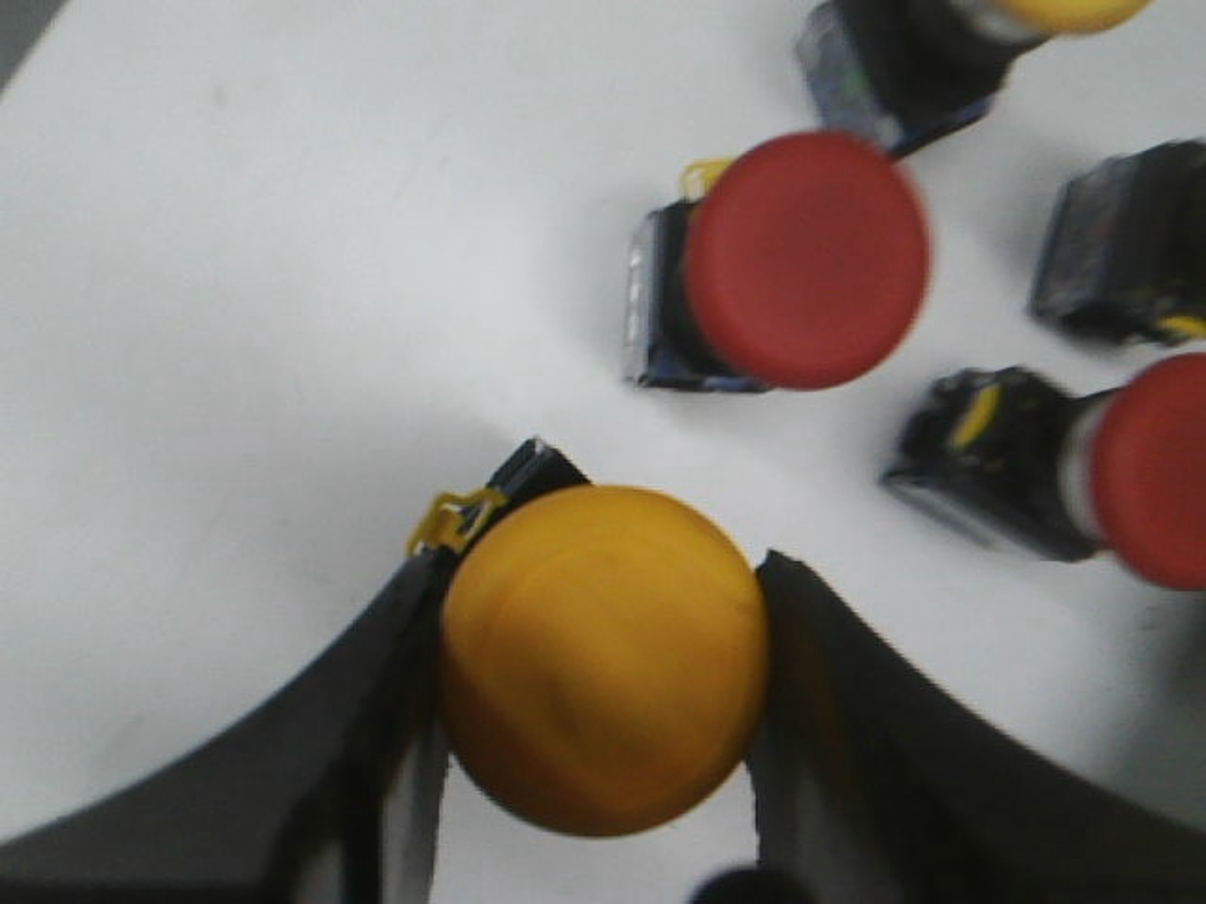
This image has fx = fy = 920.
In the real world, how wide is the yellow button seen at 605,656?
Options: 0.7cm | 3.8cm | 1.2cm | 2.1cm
3.8cm
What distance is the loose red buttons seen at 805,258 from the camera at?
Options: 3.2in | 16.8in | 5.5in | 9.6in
5.5in
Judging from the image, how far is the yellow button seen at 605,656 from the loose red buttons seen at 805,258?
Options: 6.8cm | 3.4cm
6.8cm
